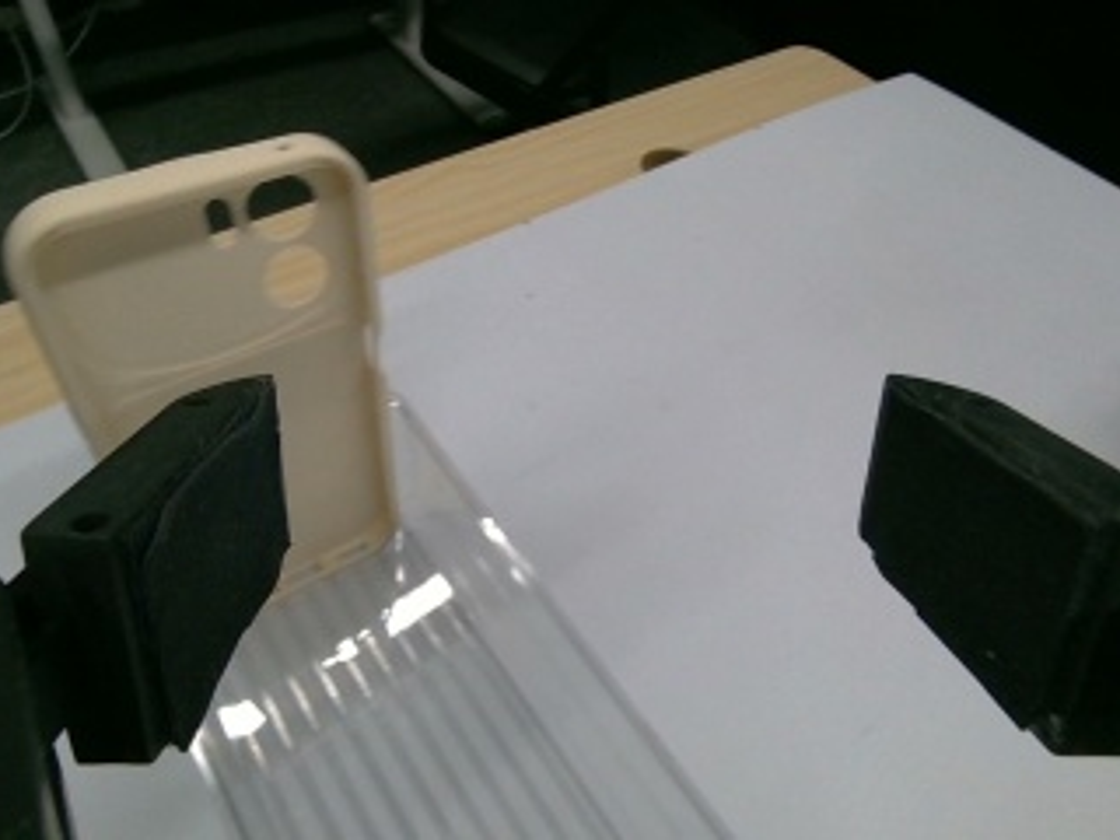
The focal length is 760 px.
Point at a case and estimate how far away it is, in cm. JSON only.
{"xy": [197, 316], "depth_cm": 19.8}
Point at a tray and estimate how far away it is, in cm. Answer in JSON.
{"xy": [449, 719], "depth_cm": 26.4}
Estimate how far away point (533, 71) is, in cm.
95.6
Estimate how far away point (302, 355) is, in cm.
22.5
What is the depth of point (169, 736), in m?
0.074
